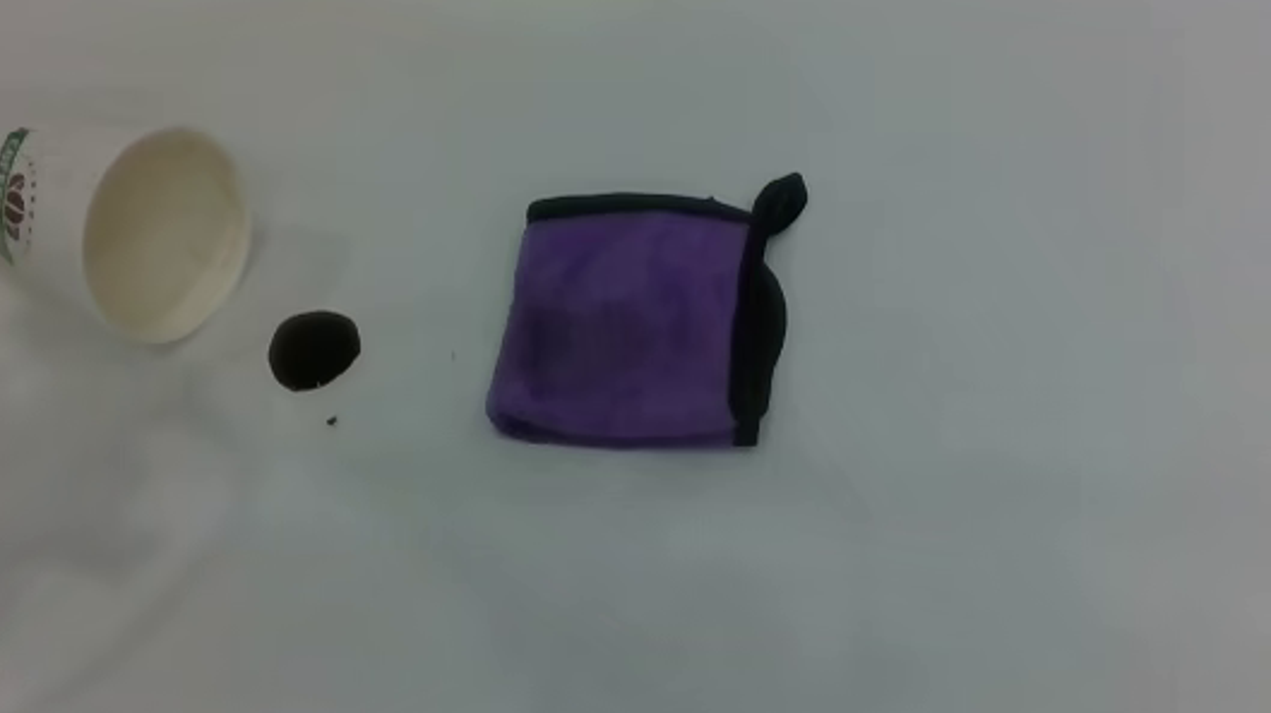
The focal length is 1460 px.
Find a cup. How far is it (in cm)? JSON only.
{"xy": [128, 224], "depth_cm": 59.6}
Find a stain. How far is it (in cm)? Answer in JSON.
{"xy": [315, 346], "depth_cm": 61.1}
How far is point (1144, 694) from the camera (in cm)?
50.6
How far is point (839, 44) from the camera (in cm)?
68.8
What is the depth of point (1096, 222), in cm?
61.9
